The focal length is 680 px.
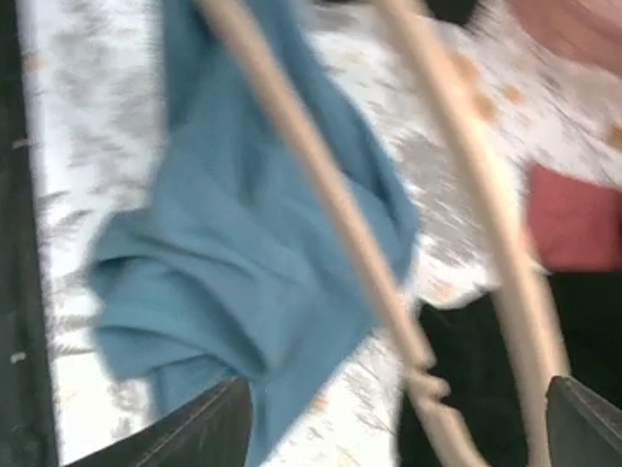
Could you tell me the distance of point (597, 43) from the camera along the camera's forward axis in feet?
1.80

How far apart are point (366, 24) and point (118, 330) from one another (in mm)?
337

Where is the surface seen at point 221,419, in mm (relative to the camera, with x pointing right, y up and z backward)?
(-16, -34, -125)

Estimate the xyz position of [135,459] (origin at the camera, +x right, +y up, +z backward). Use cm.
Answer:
(-2.5, -3.2, -9.8)

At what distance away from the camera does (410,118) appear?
1.858 ft

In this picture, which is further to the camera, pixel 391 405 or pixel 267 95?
pixel 391 405

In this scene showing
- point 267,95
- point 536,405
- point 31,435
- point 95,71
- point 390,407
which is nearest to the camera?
point 536,405

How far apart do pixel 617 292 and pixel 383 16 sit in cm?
30.1

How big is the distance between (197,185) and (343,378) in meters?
0.16

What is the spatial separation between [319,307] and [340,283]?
23 millimetres

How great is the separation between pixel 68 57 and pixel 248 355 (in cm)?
26.4

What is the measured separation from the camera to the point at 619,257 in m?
0.53

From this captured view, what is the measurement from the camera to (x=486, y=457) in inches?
16.34

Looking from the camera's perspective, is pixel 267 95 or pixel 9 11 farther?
pixel 9 11

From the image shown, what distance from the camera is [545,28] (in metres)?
0.57

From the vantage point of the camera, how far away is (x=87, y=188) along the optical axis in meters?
0.48

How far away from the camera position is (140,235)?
0.43 m

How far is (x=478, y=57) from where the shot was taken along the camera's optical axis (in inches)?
24.15

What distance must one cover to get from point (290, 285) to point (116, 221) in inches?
4.52

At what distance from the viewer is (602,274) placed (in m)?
0.47

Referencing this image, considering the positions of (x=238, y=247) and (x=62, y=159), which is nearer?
(x=238, y=247)

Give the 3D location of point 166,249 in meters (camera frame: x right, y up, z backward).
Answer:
(-0.085, -0.010, -0.418)

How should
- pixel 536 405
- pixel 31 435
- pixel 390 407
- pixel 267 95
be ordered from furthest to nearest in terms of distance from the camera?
1. pixel 390 407
2. pixel 31 435
3. pixel 267 95
4. pixel 536 405
